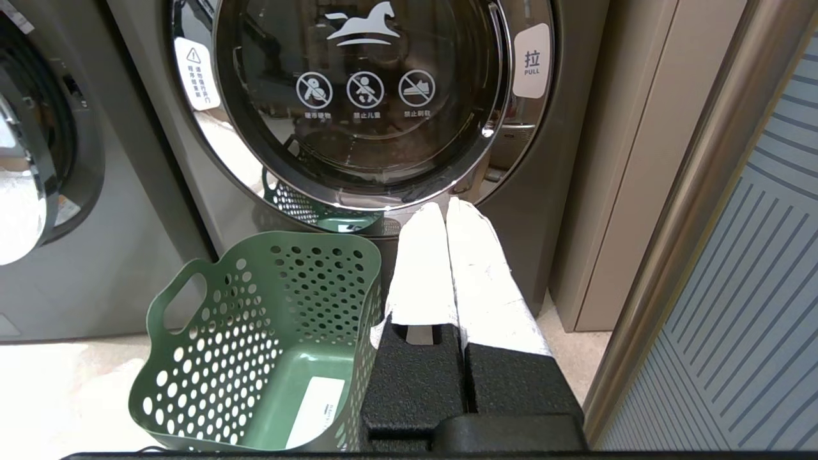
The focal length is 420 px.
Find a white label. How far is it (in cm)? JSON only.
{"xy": [192, 52], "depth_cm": 56.6}
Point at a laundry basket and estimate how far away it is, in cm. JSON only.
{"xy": [251, 382], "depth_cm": 78.1}
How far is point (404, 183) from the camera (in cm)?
70.0
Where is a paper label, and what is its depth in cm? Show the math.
Pixel: (532, 42)
Endpoints: (531, 98), (533, 27)
Size in the image = √((533 − 531)² + (98 − 27)²) = 71 px
Actual size ≈ 9.2 cm
Depth = focal length × actual size / size in the image = 420 × 9.2 / 71 = 54.4 cm
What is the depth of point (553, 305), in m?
0.98
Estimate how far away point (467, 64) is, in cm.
58.4
